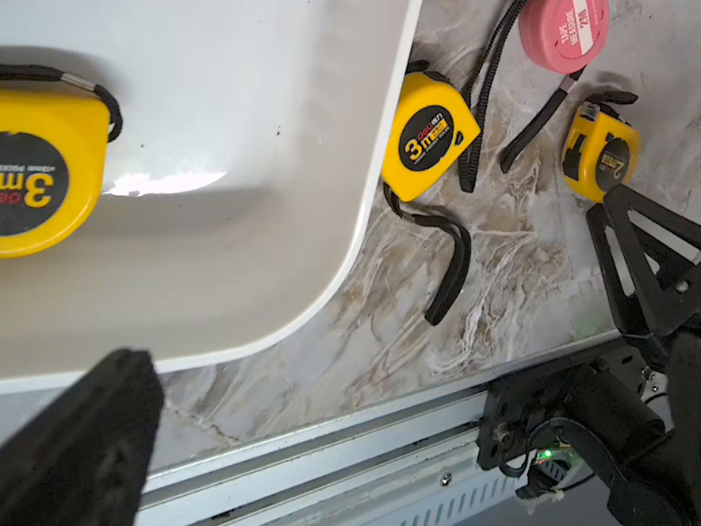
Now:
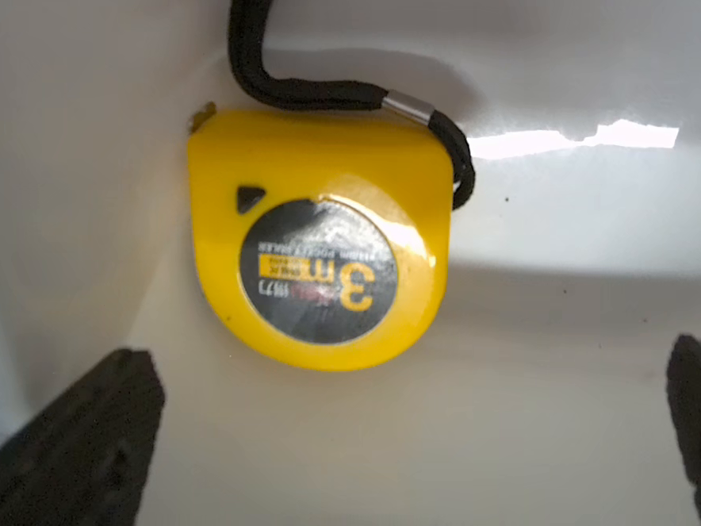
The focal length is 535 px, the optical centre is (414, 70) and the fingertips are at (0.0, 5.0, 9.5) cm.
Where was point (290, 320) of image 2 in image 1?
out of view
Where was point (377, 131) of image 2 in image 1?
[57, 93]
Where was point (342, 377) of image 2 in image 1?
[16, 268]
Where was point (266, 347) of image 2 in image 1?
out of view
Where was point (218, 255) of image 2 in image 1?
out of view
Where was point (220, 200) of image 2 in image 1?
out of view
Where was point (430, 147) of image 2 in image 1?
[95, 103]
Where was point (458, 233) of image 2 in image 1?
[110, 161]
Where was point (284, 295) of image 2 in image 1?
out of view
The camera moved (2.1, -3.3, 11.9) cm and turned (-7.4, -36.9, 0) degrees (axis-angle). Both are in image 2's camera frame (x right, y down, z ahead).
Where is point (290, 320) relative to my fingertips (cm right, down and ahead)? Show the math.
In image 1: out of view, so can't triangulate
Depth by eye ≈ 12.1 cm
Right of the camera ≈ -2.8 cm
Down from the camera ≈ 5.3 cm
Offset = (right, down, depth) − fingertips = (-2.8, 5.3, 12.1) − (0.0, 5.0, 9.5) = (-2.8, 0.3, 2.6) cm
Is that point where the fingertips would close? no
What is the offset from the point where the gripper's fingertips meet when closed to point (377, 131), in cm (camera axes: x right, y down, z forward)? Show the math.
In image 1: (57, 93)
Lens distortion: small
With the camera's turn undone = (57, 93) rotated by (7.4, 36.9, 0) degrees = (444, 23)
Disparity in y = 23 − 131 = -108 px
Pixels from centre = 23 − 70 = -47 px
Depth = (focal length × move down − pixels from centre × move ahead) ÷ disparity = (535 × (-3.3) − (-47) × 11.9) ÷ (-108) = (-1765.5 − (-559.3)) ÷ (-108) = -1206.2 ÷ (-108) = 11.2 cm
Right of the camera = (x − centre x) × depth ÷ focal length = (377 − 414) × 11.2 ÷ 535 = -0.8 cm
Down from the camera = (y − centre y) × depth ÷ focal length = (131 − 70) × 11.2 ÷ 535 = 1.3 cm
Offset = (right, down, depth) − fingertips = (-0.8, 1.3, 11.2) − (0.0, 5.0, 9.5) = (-0.8, -3.7, 1.7) cm
Is that point where the fingertips would close? no
